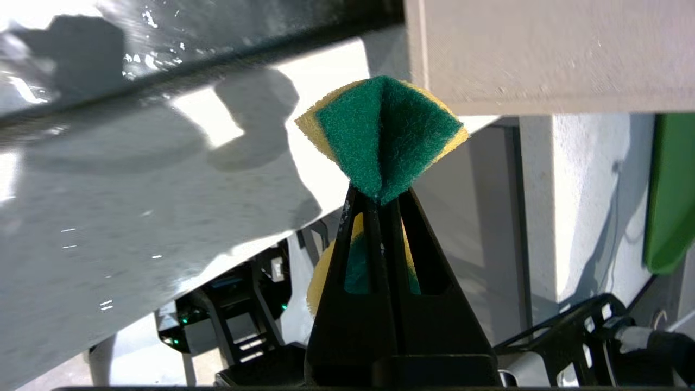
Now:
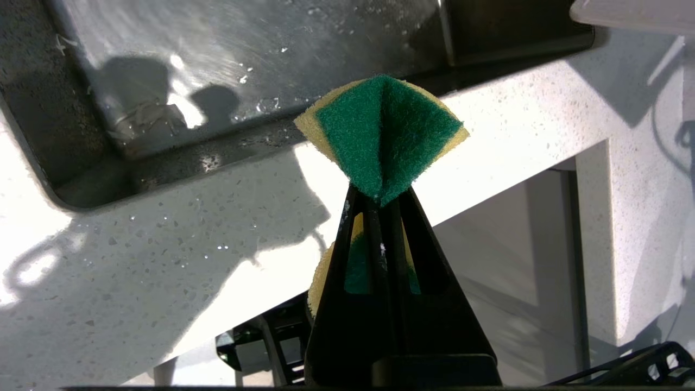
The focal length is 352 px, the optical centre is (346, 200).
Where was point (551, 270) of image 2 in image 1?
[496, 231]
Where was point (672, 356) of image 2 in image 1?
[606, 307]
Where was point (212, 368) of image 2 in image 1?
[155, 353]
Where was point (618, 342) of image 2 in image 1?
[558, 298]
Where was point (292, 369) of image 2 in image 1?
[240, 348]
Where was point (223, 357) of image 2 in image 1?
[168, 341]
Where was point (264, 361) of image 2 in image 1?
[213, 340]
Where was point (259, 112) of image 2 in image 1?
[154, 67]
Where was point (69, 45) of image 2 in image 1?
out of view
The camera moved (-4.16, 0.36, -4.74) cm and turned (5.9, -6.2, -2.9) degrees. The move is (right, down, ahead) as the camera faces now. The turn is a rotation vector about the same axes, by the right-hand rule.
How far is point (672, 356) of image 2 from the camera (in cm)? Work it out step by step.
Match in image 1: (606, 307)
Lens distortion: too large to triangulate
Estimated depth ≈ 46.7 cm
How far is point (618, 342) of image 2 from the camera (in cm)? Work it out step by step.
Match in image 1: (558, 298)
Lens distortion: small
Corrected for the turn = (558, 298) rotated by (-5.9, 6.2, 2.9) degrees = (617, 361)
Disparity in y = 361 − 342 = 19 px
Pixels from centre = 361 − 200 = 161 px
Depth = (focal length × move down − pixels from centre × move ahead) ÷ disparity = (352 × 0.36 − 161 × (-4.74)) ÷ 19 = (126.72 − (-763.14)) ÷ 19 = 889.86 ÷ 19 = 46.8 cm
